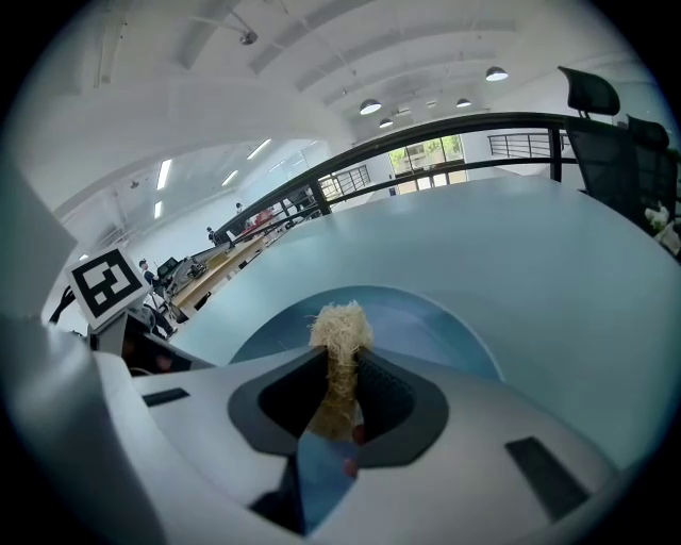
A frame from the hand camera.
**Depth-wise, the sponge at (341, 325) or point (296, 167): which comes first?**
the sponge at (341, 325)

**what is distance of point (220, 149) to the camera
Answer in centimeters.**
approx. 350.1 centimeters

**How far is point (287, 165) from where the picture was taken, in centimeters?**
approx. 473.4 centimeters

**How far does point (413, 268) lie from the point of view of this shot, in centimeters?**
approx. 23.3 centimeters

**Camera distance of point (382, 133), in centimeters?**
approx. 516.5 centimeters

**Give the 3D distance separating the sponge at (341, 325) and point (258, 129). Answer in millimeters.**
approx. 3549 millimeters

